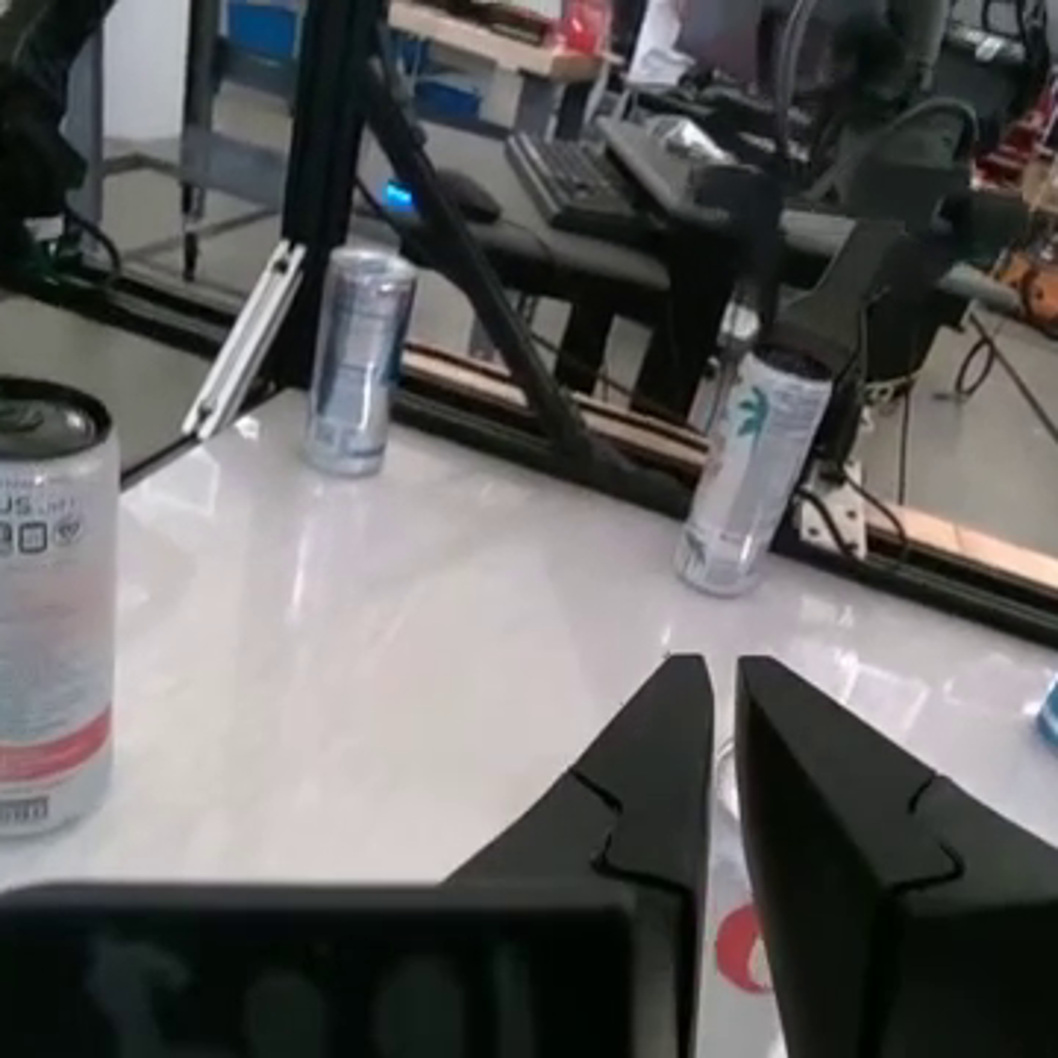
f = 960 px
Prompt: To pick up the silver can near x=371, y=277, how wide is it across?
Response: About 0.050 m, judging by the image.

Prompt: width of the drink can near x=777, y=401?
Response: Approximately 0.058 m.

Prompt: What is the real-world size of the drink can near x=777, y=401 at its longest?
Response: Best guess, 0.162 m.

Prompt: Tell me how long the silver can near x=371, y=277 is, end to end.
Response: Estimated 0.145 m.

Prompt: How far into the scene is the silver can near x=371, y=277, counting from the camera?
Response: The camera is 0.569 m from the silver can near x=371, y=277.

